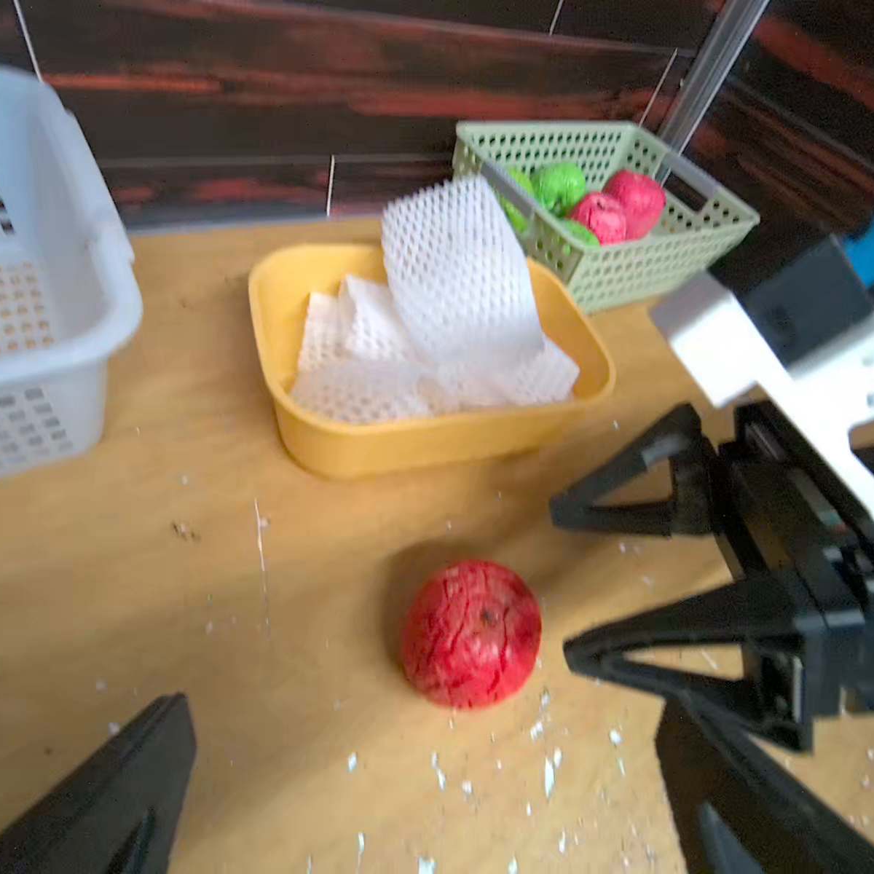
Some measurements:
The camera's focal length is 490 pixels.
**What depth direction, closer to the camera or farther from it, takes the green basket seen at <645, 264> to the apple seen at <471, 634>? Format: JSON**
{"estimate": "closer"}

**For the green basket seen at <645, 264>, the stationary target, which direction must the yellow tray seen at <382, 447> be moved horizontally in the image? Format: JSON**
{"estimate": "right"}

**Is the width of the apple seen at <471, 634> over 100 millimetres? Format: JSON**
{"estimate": false}

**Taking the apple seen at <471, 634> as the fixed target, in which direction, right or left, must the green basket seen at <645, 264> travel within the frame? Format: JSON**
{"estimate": "left"}

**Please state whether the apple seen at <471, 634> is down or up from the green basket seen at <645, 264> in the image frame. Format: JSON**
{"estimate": "down"}

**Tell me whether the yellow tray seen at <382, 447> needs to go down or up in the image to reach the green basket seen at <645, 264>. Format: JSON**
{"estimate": "up"}

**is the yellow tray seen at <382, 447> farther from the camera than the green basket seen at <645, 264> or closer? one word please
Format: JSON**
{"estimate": "closer"}

